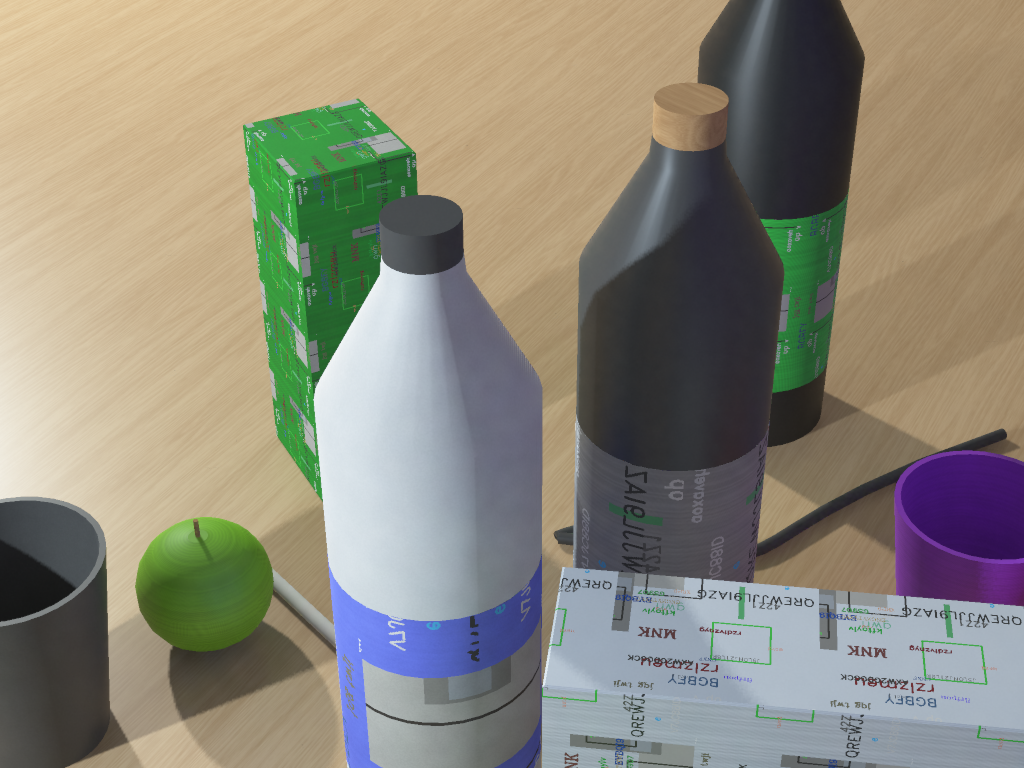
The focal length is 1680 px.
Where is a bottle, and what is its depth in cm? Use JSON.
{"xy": [676, 359], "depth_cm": 69.9}
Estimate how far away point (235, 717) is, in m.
0.825
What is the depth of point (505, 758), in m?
0.716
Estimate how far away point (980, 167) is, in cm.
128.6
